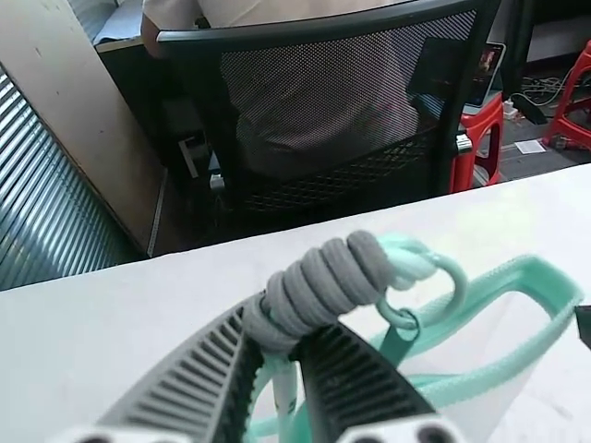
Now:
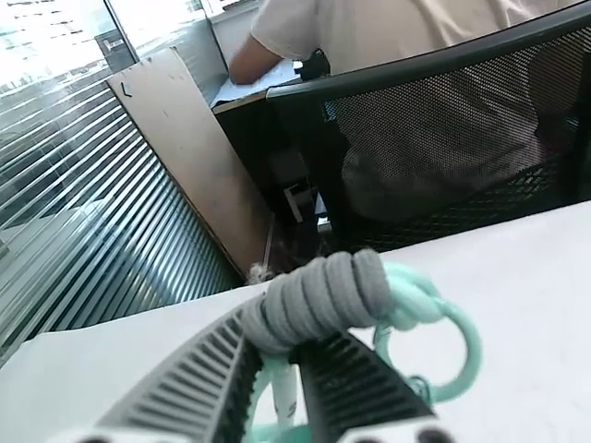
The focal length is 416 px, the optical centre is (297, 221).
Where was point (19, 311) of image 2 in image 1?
out of view
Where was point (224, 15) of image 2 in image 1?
out of view
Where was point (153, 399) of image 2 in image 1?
on the gripper
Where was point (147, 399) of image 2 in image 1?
on the gripper
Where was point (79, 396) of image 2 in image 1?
out of view
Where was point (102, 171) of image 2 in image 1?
out of view
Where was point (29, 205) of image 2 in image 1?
out of view
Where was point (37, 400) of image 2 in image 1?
out of view
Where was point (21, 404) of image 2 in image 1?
out of view
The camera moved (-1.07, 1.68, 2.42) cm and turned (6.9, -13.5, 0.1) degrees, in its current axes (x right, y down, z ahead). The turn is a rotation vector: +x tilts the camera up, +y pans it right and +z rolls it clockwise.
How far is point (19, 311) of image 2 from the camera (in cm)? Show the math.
Same point in image 1: out of view, so can't triangulate
Estimated depth ≈ 67.4 cm
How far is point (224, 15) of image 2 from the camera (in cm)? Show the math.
Same point in image 1: out of view, so can't triangulate
Estimated depth ≈ 201.4 cm
